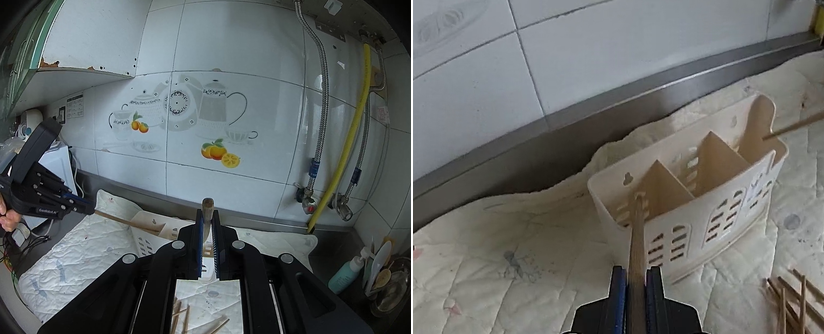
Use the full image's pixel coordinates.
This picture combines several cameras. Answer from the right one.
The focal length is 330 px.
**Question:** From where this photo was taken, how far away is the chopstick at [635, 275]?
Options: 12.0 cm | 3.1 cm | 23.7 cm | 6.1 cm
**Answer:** 12.0 cm

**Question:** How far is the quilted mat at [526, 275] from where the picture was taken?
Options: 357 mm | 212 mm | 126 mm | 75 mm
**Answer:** 357 mm

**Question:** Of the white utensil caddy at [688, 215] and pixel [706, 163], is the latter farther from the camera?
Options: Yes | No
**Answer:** Yes

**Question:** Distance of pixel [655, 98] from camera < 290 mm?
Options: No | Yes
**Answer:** No

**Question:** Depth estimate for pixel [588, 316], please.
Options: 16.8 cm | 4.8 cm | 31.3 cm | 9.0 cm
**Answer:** 9.0 cm

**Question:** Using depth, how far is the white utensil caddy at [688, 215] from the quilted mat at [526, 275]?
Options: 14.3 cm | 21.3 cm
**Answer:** 21.3 cm

